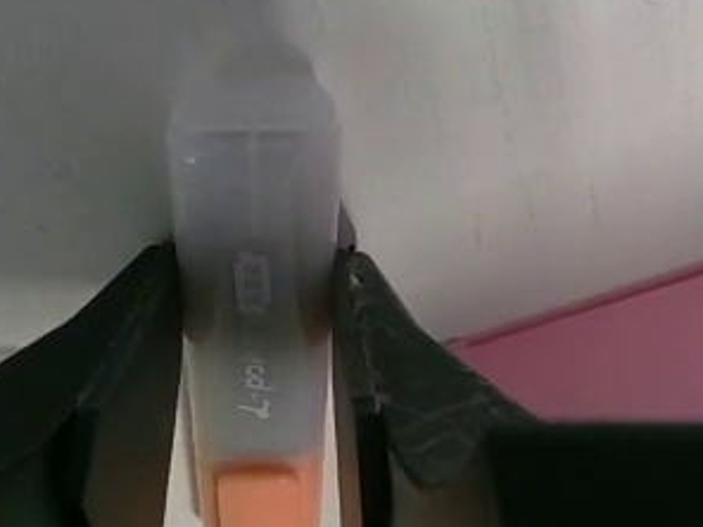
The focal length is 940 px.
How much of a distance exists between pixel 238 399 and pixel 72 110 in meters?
0.05

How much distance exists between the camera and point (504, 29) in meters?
0.12

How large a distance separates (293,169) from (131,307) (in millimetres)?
29

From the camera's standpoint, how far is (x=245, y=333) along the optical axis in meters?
0.14

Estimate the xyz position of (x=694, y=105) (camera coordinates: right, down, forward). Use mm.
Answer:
(50, -23, 138)

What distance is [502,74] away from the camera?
13.0cm

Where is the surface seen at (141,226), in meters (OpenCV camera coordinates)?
(-0.032, -0.006, 0.143)

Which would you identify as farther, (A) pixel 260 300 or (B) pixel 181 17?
(A) pixel 260 300

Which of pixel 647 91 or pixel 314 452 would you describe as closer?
pixel 647 91

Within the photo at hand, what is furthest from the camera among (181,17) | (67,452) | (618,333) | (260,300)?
(618,333)

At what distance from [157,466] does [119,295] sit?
0.071 ft

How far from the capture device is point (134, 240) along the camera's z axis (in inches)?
5.69

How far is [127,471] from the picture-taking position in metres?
0.10

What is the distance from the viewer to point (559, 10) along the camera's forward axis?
4.86 inches

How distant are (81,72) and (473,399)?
69 mm

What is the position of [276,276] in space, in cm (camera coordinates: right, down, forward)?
(-1.1, 0.2, 13.7)

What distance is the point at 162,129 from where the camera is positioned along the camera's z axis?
130mm

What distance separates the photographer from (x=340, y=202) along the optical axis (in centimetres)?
14.4

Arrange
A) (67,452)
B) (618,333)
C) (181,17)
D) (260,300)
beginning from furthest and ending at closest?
(618,333)
(260,300)
(181,17)
(67,452)

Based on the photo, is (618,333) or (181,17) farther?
(618,333)

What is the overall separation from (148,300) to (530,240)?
66 millimetres

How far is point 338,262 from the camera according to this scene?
0.446 feet

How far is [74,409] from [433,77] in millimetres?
70
